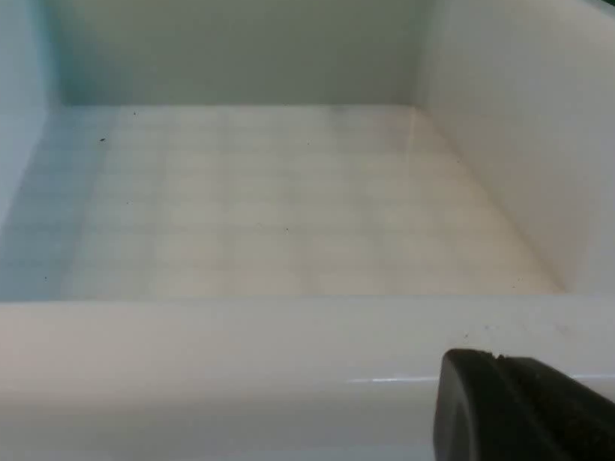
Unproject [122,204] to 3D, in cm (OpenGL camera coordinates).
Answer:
(-11.8, 1.7, -42.4)

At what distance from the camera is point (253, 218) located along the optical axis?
0.425 m

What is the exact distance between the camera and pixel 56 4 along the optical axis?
1.706 feet

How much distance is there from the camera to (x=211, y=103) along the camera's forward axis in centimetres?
58.3

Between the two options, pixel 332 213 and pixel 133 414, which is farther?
pixel 332 213

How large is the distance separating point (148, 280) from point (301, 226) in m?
0.107

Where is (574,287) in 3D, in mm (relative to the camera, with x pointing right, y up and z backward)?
(141, -30, -379)

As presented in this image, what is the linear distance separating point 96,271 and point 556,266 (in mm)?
256

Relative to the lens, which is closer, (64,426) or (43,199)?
(64,426)

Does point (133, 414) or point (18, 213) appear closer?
point (133, 414)

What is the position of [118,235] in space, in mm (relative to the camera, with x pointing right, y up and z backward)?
(-112, -3, -394)

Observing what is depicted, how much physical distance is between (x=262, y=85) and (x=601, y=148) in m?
0.304

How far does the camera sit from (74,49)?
0.543 m

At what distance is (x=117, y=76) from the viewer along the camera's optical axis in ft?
1.862

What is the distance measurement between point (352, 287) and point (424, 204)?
0.376ft

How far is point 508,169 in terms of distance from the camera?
0.448 m

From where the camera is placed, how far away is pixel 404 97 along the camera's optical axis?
608 millimetres

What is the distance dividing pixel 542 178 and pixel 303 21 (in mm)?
251

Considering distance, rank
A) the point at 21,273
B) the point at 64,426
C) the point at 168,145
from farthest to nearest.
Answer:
1. the point at 168,145
2. the point at 21,273
3. the point at 64,426

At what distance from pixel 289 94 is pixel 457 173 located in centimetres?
17.4

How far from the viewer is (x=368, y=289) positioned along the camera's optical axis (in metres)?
0.377

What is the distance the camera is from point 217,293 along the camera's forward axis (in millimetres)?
362

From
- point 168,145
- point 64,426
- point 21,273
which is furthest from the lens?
point 168,145
